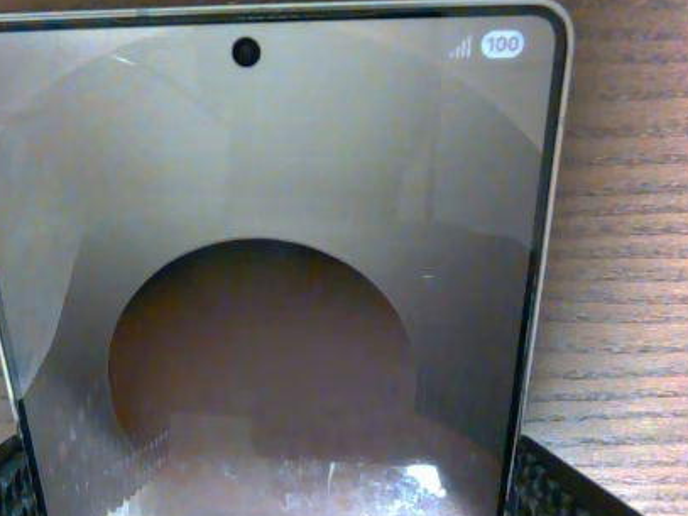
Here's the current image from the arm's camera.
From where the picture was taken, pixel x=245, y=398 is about 3 in away.
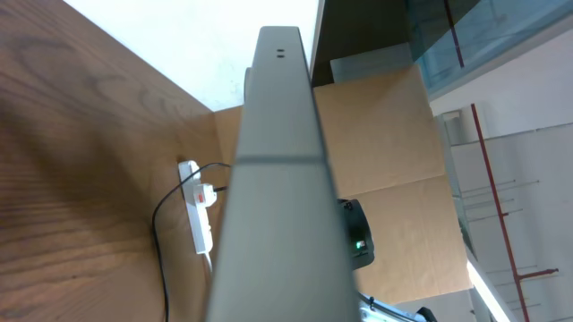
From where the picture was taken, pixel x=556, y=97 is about 98 in away.
